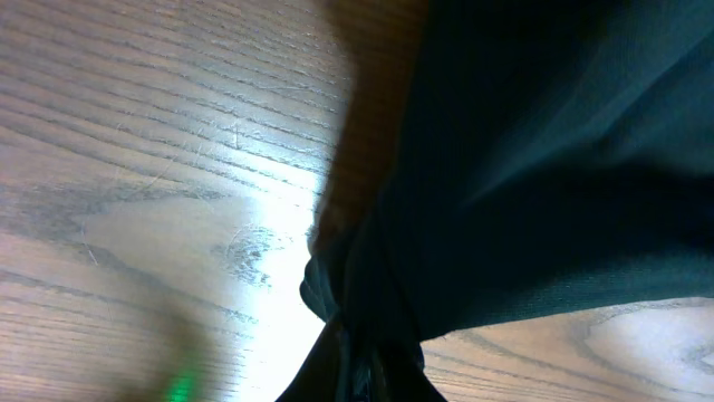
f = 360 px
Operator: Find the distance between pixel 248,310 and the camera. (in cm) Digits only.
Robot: 20.1
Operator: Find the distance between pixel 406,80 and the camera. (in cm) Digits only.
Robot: 15.2
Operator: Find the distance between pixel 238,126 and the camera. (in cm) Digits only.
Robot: 15.5
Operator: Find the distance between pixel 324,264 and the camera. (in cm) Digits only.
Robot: 18.6
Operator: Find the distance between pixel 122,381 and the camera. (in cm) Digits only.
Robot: 21.9
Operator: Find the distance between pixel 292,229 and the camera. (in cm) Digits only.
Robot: 18.0
